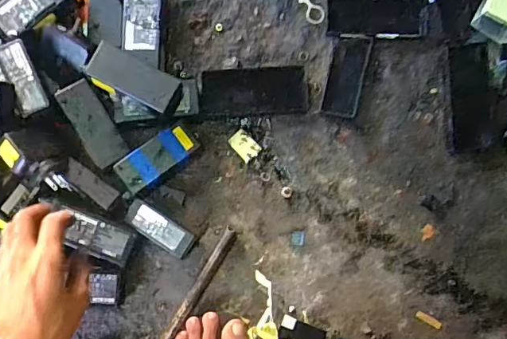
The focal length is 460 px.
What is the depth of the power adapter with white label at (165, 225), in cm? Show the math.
Endpoints: (128, 207), (190, 249)
Actual size ≈ 9.0 cm
Size in pixels = √((190 - 128)² + (249 - 207)²) = 75 px
Distance = focal length × actual size / size in pixels = 460 × 9.0 / 75 = 55.2 cm
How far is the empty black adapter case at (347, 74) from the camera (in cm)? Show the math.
Endpoints: (356, 37), (336, 118)
Actual size ≈ 10.6 cm
Size in pixels = √((356 - 336)² + (118 - 37)²) = 83 px
Distance = focal length × actual size / size in pixels = 460 × 10.6 / 83 = 58.7 cm
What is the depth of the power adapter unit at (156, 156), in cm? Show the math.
Endpoints: (122, 183), (191, 135)
Actual size ≈ 10.3 cm
Size in pixels = √((191 - 122)² + (183 - 135)²) = 84 px
Distance = focal length × actual size / size in pixels = 460 × 10.3 / 84 = 56.4 cm
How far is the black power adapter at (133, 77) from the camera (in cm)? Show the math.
Endpoints: (91, 55), (178, 101)
Actual size ≈ 11.5 cm
Size in pixels = √((178 - 91)² + (101 - 55)²) = 98 px
Distance = focal length × actual size / size in pixels = 460 × 11.5 / 98 = 54.0 cm
